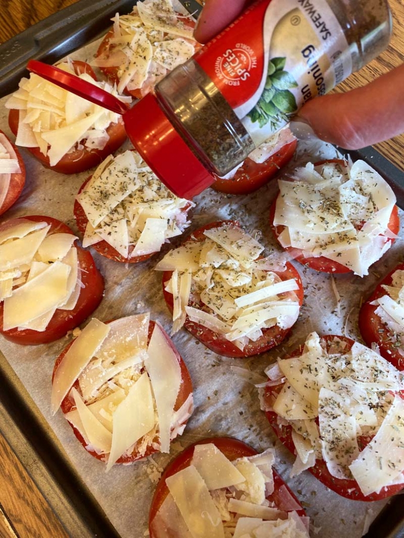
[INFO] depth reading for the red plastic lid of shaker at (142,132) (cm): 24.0
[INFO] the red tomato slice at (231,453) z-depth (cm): 30.5
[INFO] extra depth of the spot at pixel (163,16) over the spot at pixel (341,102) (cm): 13.0
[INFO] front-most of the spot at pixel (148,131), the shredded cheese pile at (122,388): spot at pixel (148,131)
